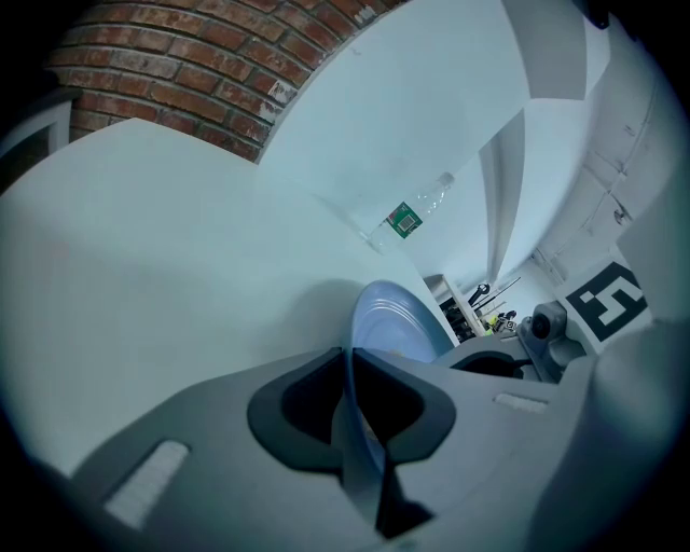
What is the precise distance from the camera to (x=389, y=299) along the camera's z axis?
0.710 feet

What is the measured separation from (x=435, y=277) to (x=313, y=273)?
160.1cm

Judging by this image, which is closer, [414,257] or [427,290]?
[427,290]

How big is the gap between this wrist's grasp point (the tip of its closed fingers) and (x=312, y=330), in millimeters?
41

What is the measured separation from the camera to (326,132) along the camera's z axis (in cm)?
23.5

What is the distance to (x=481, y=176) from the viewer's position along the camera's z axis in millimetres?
635

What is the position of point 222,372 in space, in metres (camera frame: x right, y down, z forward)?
(-0.067, 0.053, 0.068)

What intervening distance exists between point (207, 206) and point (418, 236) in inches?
37.37

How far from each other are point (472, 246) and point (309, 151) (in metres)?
1.522

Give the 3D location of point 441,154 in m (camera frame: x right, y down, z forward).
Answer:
(0.239, -0.301, 0.319)

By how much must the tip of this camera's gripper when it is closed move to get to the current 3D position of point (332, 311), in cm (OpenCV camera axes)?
(-2.1, -1.7, 5.0)

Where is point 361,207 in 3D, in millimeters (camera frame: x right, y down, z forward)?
(39, -169, 390)

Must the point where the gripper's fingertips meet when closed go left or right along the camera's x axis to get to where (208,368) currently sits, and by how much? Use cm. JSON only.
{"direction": "left", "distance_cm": 8.1}

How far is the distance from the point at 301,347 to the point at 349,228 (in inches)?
10.98

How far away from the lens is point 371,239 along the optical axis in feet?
1.178

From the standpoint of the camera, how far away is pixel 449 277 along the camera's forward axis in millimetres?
1614

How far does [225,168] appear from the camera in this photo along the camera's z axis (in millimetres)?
171

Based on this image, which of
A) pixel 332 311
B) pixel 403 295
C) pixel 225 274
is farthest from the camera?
pixel 403 295

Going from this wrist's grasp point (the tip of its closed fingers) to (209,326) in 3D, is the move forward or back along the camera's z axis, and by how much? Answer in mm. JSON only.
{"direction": "back", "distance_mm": 33}

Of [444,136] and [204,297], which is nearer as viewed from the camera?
[204,297]

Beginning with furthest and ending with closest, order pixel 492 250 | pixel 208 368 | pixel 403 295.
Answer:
pixel 492 250 → pixel 403 295 → pixel 208 368

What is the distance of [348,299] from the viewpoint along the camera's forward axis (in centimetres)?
19.0

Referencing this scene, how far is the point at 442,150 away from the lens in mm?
310

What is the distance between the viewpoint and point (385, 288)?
0.681 ft

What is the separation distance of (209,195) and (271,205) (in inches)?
3.10

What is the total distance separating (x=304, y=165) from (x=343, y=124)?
105 millimetres

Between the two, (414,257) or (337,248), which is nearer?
(337,248)
